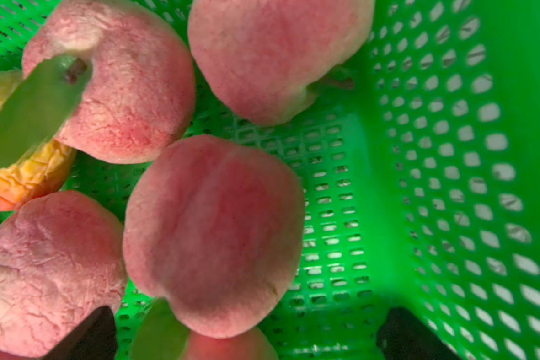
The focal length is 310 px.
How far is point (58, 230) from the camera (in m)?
0.131
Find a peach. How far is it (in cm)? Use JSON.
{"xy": [220, 261], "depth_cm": 9.7}
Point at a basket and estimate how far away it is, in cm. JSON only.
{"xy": [488, 212], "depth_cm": 9.8}
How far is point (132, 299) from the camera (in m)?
0.177
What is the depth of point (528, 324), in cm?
9.2
